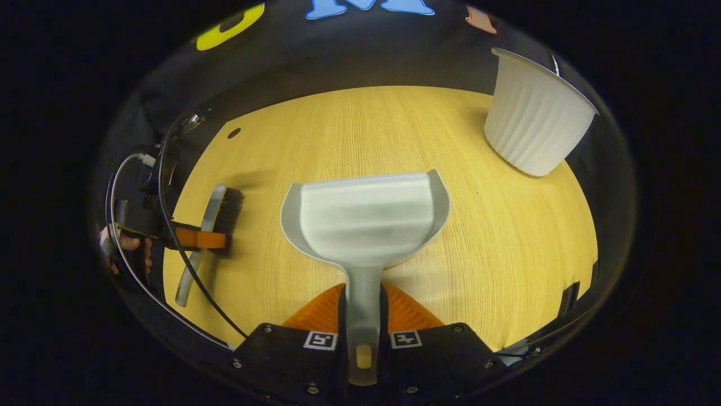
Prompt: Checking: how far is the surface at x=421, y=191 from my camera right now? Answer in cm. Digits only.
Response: 18.8

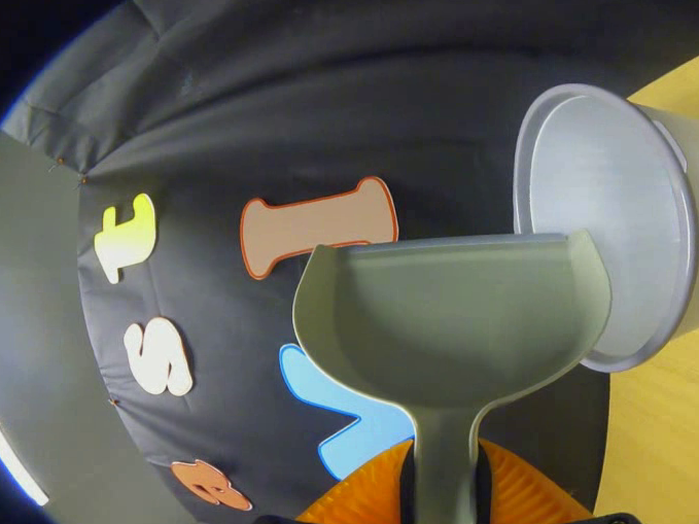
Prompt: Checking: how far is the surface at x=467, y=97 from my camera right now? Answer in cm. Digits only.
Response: 53.6

